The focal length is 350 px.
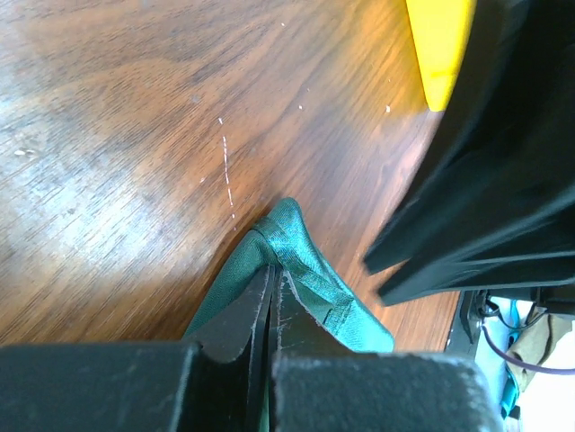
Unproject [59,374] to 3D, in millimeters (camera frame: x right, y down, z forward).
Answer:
(-21, 14, 31)

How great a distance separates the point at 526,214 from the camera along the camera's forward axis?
0.101 meters

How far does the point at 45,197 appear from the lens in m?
0.091

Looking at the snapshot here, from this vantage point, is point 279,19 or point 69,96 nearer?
point 69,96

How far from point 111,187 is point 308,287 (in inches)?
3.88

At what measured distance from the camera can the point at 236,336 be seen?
79 millimetres

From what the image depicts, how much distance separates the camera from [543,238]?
124 millimetres

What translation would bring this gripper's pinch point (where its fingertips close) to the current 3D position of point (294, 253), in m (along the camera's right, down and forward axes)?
(0.009, -0.009, 0.008)

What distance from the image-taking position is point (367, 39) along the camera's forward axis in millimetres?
224

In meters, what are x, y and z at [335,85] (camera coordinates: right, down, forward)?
(0.024, -0.075, 0.196)

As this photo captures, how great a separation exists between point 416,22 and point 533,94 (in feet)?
0.686

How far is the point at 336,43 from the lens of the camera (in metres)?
0.196

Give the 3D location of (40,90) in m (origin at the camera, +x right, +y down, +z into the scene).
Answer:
(-0.065, -0.033, 0.089)

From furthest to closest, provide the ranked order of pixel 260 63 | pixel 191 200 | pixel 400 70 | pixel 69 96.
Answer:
pixel 400 70, pixel 260 63, pixel 191 200, pixel 69 96

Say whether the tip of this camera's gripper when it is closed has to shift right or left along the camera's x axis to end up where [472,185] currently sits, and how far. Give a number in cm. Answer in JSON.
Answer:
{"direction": "right", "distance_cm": 7.4}

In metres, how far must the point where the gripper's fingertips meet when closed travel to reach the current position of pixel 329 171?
0.074

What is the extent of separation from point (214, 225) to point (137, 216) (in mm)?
31

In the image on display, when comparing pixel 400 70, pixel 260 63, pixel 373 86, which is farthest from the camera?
pixel 400 70

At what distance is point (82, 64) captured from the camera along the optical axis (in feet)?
0.317

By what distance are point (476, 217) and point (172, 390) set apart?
4.42 inches

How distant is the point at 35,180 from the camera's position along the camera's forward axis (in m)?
0.089

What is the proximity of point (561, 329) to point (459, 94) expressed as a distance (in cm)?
97.1

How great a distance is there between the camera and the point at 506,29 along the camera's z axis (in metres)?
0.095

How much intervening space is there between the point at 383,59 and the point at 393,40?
26 millimetres

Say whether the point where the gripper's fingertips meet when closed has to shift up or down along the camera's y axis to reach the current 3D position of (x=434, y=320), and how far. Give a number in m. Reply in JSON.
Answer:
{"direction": "down", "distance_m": 0.080}
